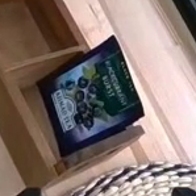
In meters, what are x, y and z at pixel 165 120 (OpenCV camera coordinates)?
(0.062, 0.021, 0.401)

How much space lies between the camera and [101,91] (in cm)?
31.5

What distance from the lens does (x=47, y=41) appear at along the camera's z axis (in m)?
0.364

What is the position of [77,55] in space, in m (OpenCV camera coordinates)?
(-0.017, -0.032, 0.331)

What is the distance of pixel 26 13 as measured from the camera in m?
0.371

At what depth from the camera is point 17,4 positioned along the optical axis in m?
0.371

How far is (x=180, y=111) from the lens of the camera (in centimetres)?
41.5

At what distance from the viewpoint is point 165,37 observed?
45.0 centimetres

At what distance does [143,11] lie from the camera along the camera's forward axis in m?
0.453

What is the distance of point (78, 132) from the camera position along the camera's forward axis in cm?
32.0

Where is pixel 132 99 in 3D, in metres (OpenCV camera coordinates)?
(0.024, 0.001, 0.302)

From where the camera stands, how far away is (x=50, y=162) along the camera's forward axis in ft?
0.910
